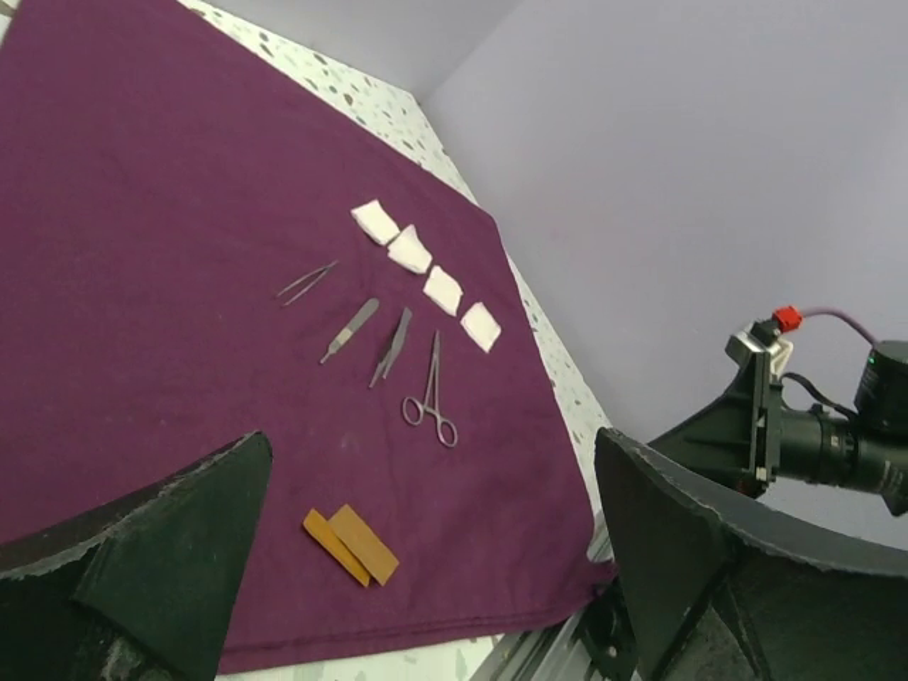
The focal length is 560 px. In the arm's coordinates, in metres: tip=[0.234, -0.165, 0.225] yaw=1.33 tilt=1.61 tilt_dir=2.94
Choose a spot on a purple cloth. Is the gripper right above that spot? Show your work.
Purple cloth: at (178, 180)
Going straight down, the gripper lands at: (124, 633)
Offset right in the picture ≈ -0.091 m (measured in the arm's xy plane; from this camera angle, the point appears right of the landing spot)
Offset up in the picture ≈ 0.310 m
Picture right, in the arm's axes = (cos(yaw), sin(yaw)) = (cos(1.33), sin(1.33)) = (0.238, 0.971)
Picture up, in the arm's axes = (-sin(yaw), cos(yaw)) = (-0.971, 0.238)
Move = offset right · picture right + offset up · picture up = -0.091 · (0.238, 0.971) + 0.310 · (-0.971, 0.238) = (-0.323, -0.015) m
New position = tip + move = (0.234, -0.165) + (-0.323, -0.015) = (-0.089, -0.180) m
Distance to move = √((-0.323)² + (-0.015)²) = 0.323 m
Lined up (within 0.02 m)? 0.323 ≥ 0.02, so no
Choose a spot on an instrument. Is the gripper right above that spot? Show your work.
Instrument: at (412, 405)
Going straight down, the gripper lands at: (124, 633)
Offset right in the picture ≈ 0.163 m
Offset up in the picture ≈ 0.230 m
Picture right, in the arm's axes = (cos(yaw), sin(yaw)) = (cos(1.33), sin(1.33)) = (0.238, 0.971)
Picture up, in the arm's axes = (-sin(yaw), cos(yaw)) = (-0.971, 0.238)
Move = offset right · picture right + offset up · picture up = 0.163 · (0.238, 0.971) + 0.230 · (-0.971, 0.238) = (-0.185, 0.213) m
New position = tip + move = (0.234, -0.165) + (-0.185, 0.213) = (0.049, 0.048) m
Distance to move = √((-0.185)² + 0.213²) = 0.282 m
Lined up (within 0.02 m)? 0.282 ≥ 0.02, so no
